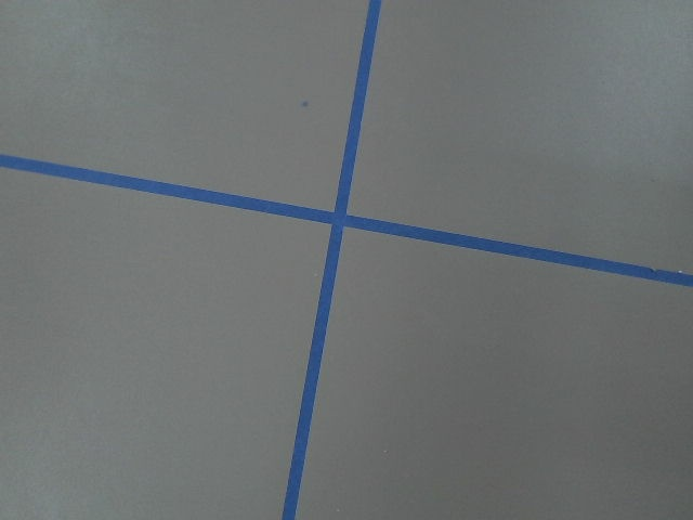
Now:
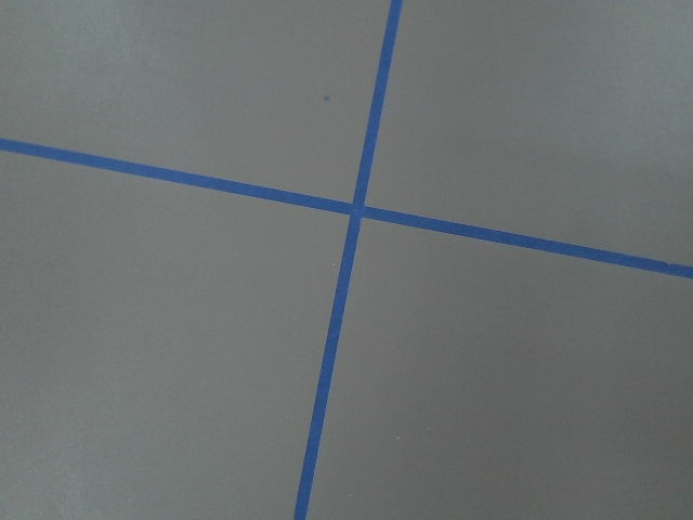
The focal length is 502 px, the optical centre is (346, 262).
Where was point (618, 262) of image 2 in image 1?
[603, 268]
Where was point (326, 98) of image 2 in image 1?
[305, 103]
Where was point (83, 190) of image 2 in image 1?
[53, 202]
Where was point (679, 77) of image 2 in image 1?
[662, 79]
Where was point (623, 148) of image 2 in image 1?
[607, 153]
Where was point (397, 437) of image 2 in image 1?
[384, 450]
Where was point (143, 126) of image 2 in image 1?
[114, 134]
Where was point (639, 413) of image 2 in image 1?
[625, 419]
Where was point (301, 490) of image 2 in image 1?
[286, 507]
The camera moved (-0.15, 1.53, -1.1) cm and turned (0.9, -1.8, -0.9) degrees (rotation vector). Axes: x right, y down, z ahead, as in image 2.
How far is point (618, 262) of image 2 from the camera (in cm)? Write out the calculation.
In image 1: (603, 268)
Lens distortion: small
Corrected for the turn = (603, 268) rotated by (-0.9, 1.8, 0.9) degrees = (623, 280)
Disparity in y = 280 - 262 = 18 px
Pixels from centre = 280 - 262 = 18 px
Depth = (focal length × move down - pixels from centre × move ahead) / disparity = (502 × 1.53 - 18 × (-1.1)) / 18 = (768.06 - (-19.8)) / 18 = 787.86 / 18 = 43.8 cm
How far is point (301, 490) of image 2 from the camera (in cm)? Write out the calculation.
In image 1: (286, 507)
Lens distortion: small
Corrected for the turn = (286, 507) rotated by (-0.9, 1.8, 0.9) degrees = (298, 515)
Disparity in y = 515 - 490 = 25 px
Pixels from centre = 515 - 262 = 253 px
Depth = (focal length × move down - pixels from centre × move ahead) / disparity = (502 × 1.53 - 253 × (-1.1)) / 25 = (768.06 - (-278.3)) / 25 = 1046.36 / 25 = 41.9 cm
